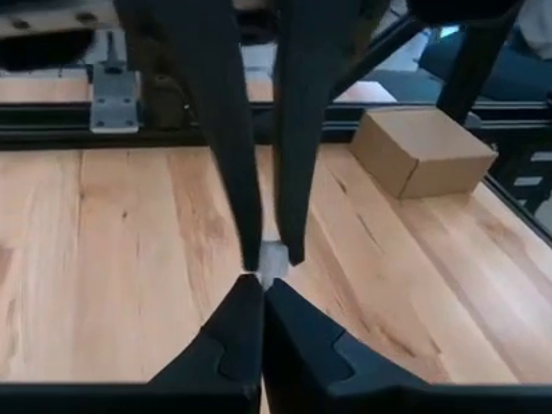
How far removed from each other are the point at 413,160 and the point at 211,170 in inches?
8.15

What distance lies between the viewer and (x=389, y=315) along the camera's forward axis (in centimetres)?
35.5

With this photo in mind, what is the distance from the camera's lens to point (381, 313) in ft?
1.17

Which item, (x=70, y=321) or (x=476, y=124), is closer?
(x=70, y=321)

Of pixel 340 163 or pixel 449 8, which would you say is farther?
pixel 340 163

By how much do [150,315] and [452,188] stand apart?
1.169ft

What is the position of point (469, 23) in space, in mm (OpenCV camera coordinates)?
(67, -65, 163)

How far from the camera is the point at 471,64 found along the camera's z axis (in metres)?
0.55

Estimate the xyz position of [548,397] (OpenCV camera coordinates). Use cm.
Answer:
(2.2, 1.6, 3.7)

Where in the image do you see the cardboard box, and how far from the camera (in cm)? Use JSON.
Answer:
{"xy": [420, 150], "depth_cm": 47.3}

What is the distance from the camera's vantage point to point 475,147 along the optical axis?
1.631 ft

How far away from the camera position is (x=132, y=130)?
1.523 ft

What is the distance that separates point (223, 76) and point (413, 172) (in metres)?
0.38

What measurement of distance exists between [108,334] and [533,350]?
1.060ft

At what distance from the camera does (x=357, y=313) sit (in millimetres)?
351

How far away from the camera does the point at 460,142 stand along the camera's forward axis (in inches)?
19.68

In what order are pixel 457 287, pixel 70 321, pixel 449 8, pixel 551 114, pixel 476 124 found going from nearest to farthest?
1. pixel 449 8
2. pixel 70 321
3. pixel 457 287
4. pixel 476 124
5. pixel 551 114

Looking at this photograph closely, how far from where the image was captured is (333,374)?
6.1 cm
